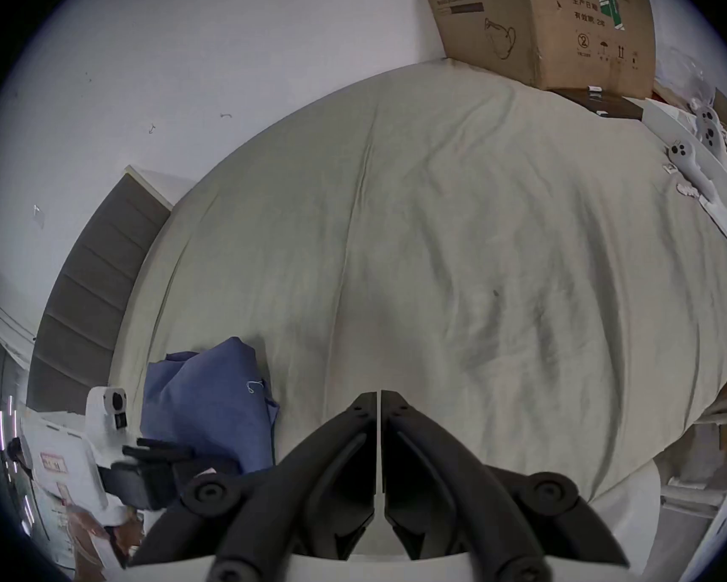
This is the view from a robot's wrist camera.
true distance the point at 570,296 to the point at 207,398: 36.1 cm
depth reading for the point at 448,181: 24.6 cm
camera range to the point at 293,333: 22.8 cm
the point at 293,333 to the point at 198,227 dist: 52.2 cm
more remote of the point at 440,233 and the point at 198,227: the point at 198,227
